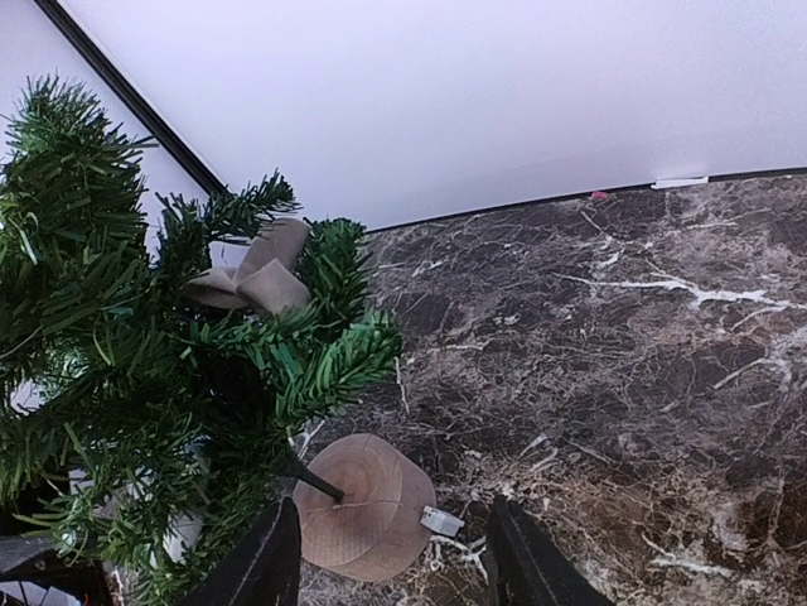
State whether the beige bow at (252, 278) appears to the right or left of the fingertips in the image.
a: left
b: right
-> a: left
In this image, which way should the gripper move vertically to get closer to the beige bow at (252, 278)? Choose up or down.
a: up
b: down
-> a: up
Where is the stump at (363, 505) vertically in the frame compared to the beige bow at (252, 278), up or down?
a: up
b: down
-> b: down
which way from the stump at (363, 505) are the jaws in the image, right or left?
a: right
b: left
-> a: right
